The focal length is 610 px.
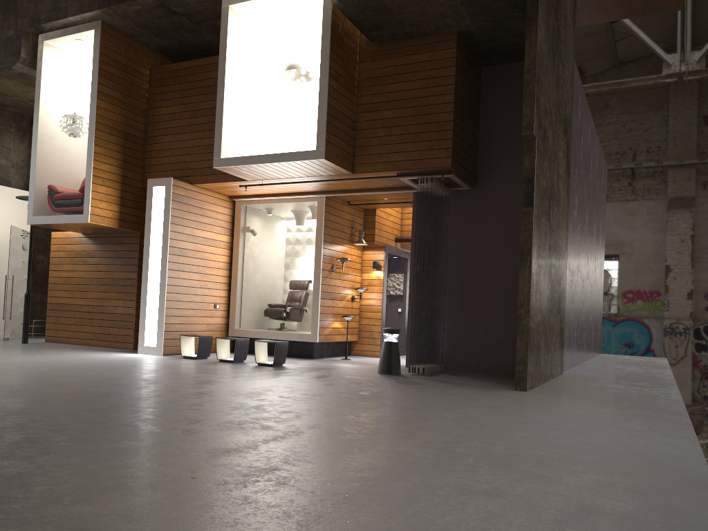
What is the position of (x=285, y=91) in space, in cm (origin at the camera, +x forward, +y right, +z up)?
(1115, -125, 372)

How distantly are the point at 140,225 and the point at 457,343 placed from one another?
6.27 metres

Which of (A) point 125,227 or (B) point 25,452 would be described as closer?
(B) point 25,452

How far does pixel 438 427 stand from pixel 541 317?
4.15m

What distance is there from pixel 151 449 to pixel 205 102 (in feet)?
28.3

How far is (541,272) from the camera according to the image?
27.4ft

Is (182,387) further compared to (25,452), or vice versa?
(182,387)

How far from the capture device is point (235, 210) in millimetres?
12128

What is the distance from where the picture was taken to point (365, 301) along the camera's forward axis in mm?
12692

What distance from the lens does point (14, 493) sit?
273cm

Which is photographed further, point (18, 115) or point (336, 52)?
point (18, 115)

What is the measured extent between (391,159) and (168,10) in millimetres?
4594

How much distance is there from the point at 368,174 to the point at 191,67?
423 cm

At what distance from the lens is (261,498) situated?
2.83 metres

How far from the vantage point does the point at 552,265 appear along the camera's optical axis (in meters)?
9.22

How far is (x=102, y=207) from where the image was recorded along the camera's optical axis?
35.2 feet

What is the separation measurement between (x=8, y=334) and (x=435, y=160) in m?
9.22

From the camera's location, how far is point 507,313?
982 cm

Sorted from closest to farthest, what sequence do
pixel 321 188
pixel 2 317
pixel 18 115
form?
pixel 321 188 → pixel 2 317 → pixel 18 115

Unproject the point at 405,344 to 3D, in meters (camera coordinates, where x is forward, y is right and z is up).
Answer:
(13.71, 1.15, -1.09)

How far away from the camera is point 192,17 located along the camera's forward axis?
1035 cm

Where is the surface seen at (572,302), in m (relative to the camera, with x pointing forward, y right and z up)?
(12.07, 4.31, -0.13)

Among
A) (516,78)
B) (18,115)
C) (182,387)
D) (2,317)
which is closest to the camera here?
(182,387)
